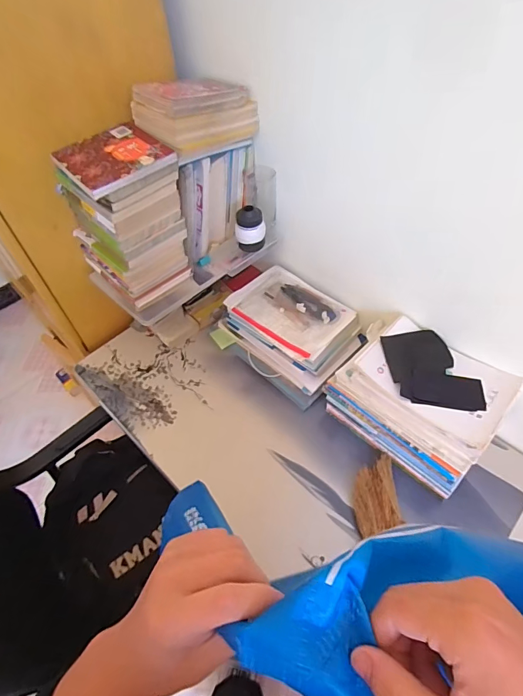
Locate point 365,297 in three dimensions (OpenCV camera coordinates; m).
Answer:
(0.252, -0.122, 0.969)

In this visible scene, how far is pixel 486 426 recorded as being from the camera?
674 millimetres

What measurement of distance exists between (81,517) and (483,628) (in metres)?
1.053

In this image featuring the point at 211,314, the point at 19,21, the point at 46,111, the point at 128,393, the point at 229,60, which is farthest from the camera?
the point at 211,314

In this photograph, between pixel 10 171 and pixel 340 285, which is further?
pixel 340 285

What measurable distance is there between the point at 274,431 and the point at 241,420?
8.0 cm

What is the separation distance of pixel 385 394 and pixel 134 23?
840mm

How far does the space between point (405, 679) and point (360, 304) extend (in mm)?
845

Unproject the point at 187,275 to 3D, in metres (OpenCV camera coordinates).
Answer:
(-0.167, -0.163, 0.895)

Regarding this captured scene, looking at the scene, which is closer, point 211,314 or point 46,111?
point 46,111

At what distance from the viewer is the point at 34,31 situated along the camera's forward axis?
0.657 meters

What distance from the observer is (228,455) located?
2.917 feet

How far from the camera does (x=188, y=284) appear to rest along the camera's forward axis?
903mm

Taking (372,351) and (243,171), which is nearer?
(372,351)

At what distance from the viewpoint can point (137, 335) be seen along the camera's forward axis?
1.081 meters

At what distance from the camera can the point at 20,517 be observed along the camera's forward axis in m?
0.914

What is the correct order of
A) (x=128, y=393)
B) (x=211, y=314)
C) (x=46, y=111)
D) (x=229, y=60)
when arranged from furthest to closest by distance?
(x=211, y=314)
(x=128, y=393)
(x=229, y=60)
(x=46, y=111)

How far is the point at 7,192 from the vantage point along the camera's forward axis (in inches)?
30.74

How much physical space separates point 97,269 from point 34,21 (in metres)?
0.435

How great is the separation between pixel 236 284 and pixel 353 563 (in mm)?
946

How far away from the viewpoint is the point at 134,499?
1058mm

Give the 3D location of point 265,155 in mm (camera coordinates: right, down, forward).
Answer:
(9, -435, 898)

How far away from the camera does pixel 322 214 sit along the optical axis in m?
0.933
